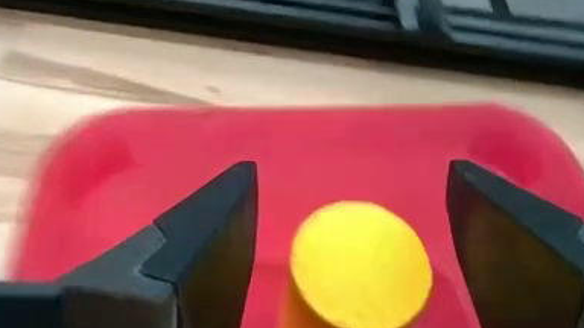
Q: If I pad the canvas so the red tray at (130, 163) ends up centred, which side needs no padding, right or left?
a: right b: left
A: a
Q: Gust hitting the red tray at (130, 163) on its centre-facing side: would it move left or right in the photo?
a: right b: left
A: b
